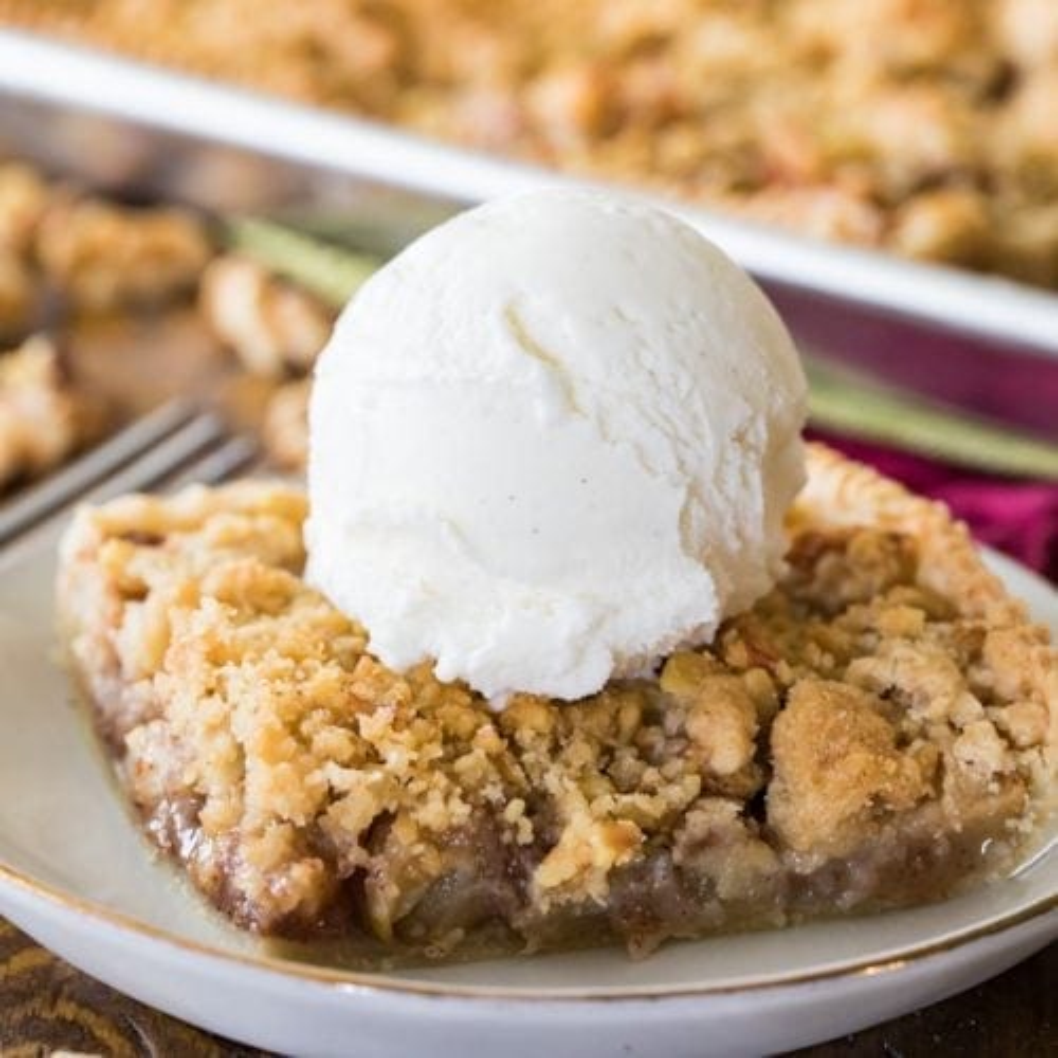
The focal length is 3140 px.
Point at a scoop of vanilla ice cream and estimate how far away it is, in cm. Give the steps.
Pixel: (553, 445)
Edge pixels: (362, 623), (739, 271)
Size in pixels = √((739 - 362)² + (623 - 271)²) = 516 px
Physical size ≈ 5.5 cm
Distance = focal length · physical size / size in pixels = 3140 · 5.5 / 516 = 33.5 cm
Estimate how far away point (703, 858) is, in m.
0.324
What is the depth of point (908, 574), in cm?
36.1
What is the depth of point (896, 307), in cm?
46.4
